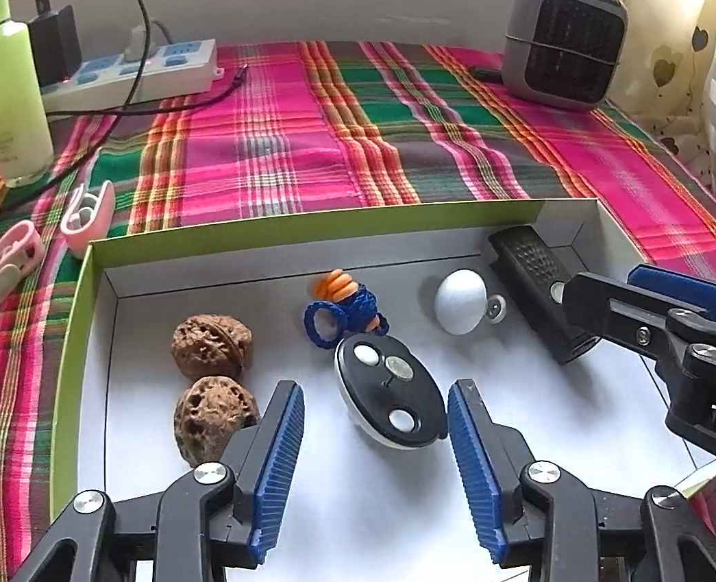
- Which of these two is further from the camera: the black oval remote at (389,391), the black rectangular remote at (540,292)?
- the black rectangular remote
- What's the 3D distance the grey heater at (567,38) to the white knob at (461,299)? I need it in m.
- 0.305 m
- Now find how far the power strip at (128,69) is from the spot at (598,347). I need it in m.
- 0.389 m
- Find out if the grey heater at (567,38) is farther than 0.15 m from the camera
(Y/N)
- Y
